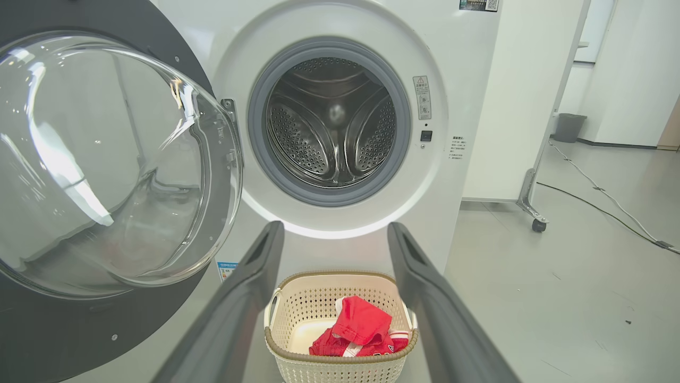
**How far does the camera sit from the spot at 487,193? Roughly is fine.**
From the viewpoint of this photo, the spot at 487,193 is 51 inches away.

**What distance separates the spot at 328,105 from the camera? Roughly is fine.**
The image puts the spot at 328,105 at a depth of 25 inches.

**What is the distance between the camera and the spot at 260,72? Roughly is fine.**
The spot at 260,72 is at a depth of 20 inches.

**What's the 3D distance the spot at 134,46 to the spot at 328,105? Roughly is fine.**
distance from the spot at 134,46 to the spot at 328,105 is roughly 15 inches

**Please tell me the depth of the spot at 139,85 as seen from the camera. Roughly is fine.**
The image puts the spot at 139,85 at a depth of 12 inches.

